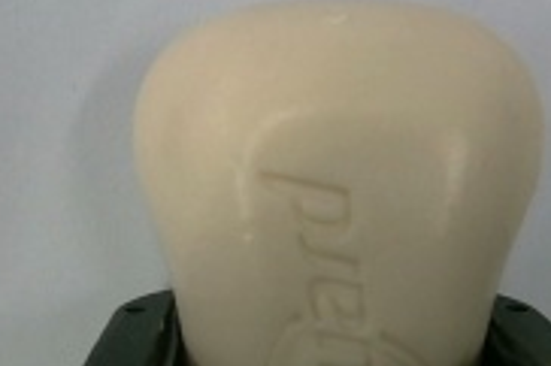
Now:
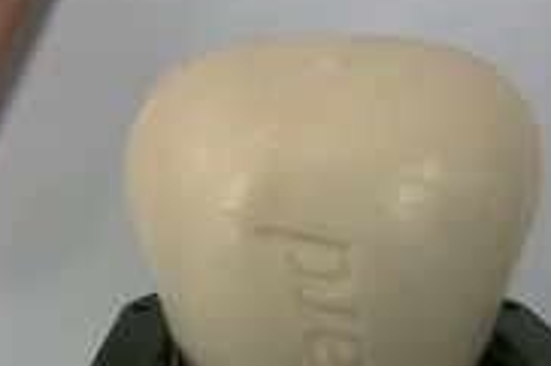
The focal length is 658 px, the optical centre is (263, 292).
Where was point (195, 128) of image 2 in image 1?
moved
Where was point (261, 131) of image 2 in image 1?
moved
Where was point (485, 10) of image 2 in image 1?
out of view
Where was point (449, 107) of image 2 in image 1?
moved
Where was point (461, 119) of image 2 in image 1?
moved
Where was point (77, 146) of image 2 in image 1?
out of view
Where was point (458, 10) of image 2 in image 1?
out of view
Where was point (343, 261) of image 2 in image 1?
moved
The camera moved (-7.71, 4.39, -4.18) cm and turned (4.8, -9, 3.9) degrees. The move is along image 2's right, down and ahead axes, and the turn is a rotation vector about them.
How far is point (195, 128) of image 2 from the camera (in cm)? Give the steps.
Same point in image 1: it moved, so can't triangulate
Depth by eye ~ 7.7 cm
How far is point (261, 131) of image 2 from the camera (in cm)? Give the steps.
Same point in image 1: it moved, so can't triangulate
Depth by eye ~ 7.5 cm
